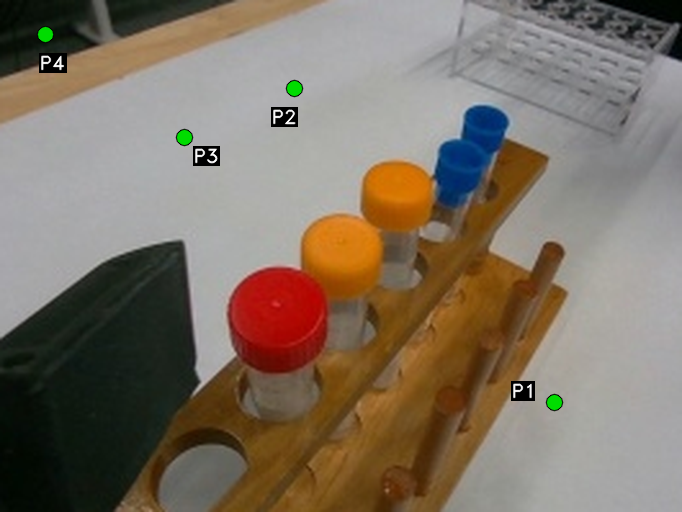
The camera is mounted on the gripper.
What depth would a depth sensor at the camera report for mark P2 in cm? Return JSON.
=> {"value_cm": 45.2}
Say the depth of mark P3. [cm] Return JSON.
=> {"value_cm": 39.5}
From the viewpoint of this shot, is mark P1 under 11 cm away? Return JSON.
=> {"value": false}
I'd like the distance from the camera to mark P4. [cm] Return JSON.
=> {"value_cm": 182.9}
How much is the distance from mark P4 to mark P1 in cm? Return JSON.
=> {"value_cm": 202.9}
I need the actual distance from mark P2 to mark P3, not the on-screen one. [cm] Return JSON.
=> {"value_cm": 10.5}
